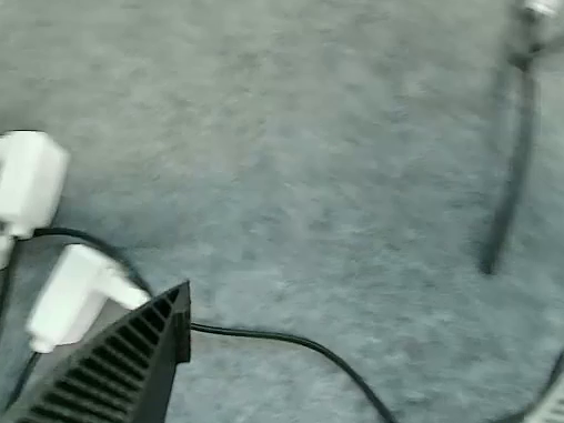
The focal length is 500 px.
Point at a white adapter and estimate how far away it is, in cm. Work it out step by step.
Location: (31, 162)
Edge pixels: (3, 136), (49, 222)
Apparent size = √((49 - 3)² + (222 - 136)²) = 98 px
Real size ≈ 5.2 cm
Distance from the camera = focal length · real size / apparent size = 500 · 5.2 / 98 = 26.5 cm
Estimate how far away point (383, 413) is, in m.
0.224
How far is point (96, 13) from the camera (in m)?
0.306
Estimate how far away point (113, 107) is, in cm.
29.0
